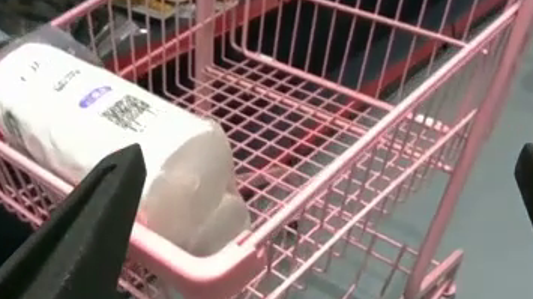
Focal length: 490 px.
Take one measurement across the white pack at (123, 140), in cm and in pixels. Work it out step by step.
True size ≈ 19.7 cm
Endpoints: (0, 62), (248, 220)
Size in pixels = √((248 − 0)² + (220 − 62)²) = 294 px
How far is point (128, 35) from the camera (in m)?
0.87
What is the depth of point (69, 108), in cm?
30.1
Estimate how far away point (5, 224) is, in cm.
100.0
